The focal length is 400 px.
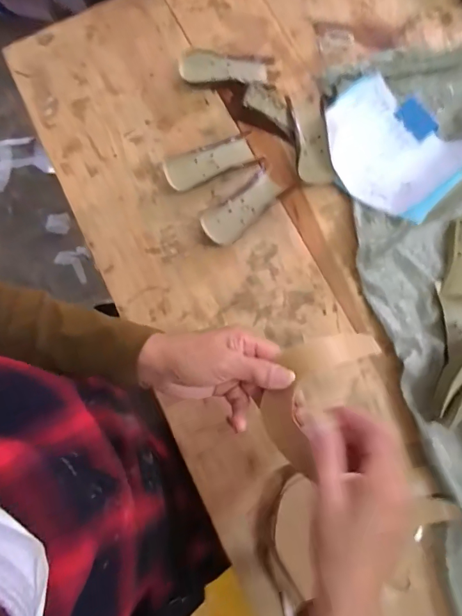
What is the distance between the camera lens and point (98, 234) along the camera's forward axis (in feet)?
1.581

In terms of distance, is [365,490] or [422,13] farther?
[422,13]

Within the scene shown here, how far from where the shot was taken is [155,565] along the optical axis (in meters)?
0.404

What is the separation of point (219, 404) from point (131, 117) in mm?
377

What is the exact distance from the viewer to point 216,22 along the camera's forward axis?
538 millimetres

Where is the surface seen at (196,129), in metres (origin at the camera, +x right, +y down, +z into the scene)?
(-0.044, -0.230, 0.509)

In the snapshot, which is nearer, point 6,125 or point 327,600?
point 327,600

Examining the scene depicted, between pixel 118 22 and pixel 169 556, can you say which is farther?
pixel 118 22

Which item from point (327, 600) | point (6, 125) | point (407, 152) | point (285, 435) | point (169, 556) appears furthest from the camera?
point (6, 125)

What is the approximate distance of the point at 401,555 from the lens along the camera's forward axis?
1.342ft

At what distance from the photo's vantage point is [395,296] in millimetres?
461

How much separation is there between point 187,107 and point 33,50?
0.751 ft

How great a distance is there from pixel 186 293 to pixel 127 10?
0.407 m

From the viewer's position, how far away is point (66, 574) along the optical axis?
0.206 m

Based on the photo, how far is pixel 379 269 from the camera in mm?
464

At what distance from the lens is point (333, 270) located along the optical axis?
0.468m

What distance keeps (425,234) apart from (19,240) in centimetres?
120.9

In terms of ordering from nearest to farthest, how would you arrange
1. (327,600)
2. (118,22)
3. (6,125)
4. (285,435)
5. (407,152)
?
(327,600), (285,435), (407,152), (118,22), (6,125)

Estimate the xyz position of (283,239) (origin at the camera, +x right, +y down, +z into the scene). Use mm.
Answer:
(64, -83, 478)

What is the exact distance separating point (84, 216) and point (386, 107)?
402mm

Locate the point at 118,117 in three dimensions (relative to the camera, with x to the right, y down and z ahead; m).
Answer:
(-0.145, -0.246, 0.511)

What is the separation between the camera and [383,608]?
1.289ft

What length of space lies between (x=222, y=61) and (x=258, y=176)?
0.166m
